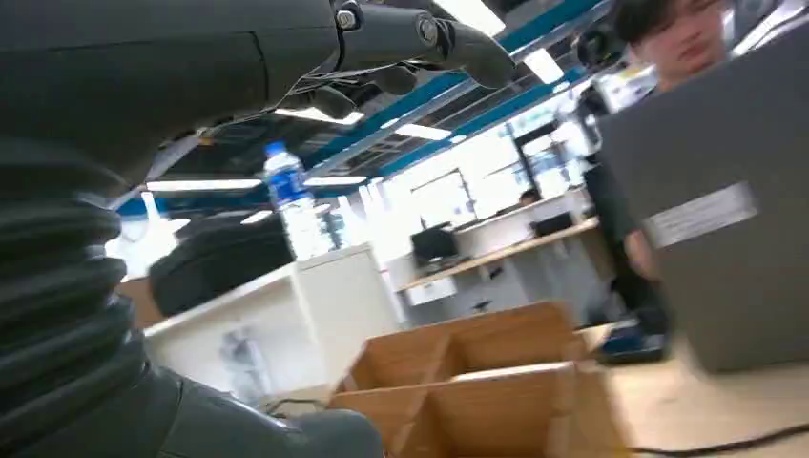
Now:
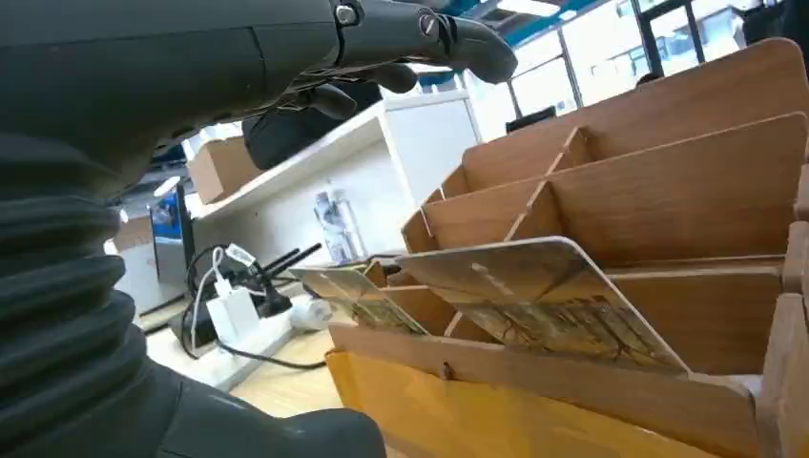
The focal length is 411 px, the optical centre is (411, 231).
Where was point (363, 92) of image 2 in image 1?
[275, 243]
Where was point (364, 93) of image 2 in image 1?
[276, 244]
